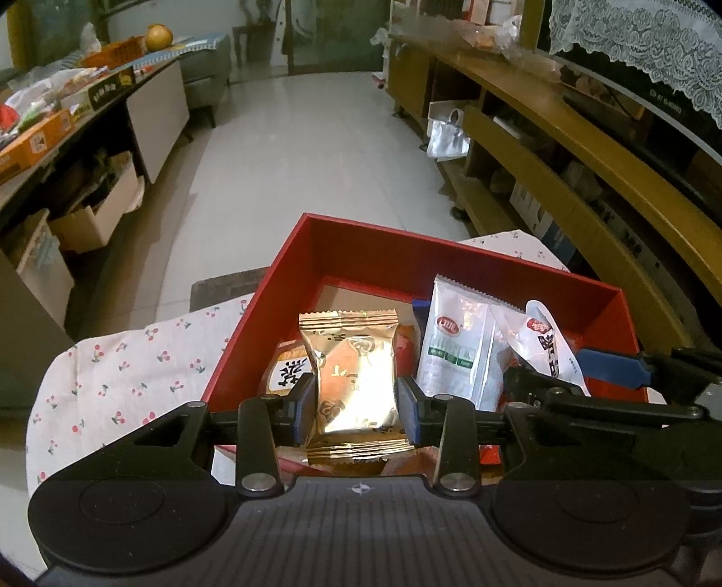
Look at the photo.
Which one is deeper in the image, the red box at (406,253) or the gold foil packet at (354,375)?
the red box
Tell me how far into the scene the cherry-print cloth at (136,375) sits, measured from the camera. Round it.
~24 centimeters
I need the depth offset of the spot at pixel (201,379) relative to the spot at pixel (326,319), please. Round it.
~8 centimeters
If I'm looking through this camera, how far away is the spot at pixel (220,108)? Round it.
~149 centimeters
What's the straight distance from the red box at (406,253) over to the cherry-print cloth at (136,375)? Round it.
~25 centimeters
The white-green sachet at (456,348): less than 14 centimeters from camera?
no
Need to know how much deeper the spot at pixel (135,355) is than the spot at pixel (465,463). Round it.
~18 centimeters
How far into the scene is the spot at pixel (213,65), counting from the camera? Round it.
~106 centimeters
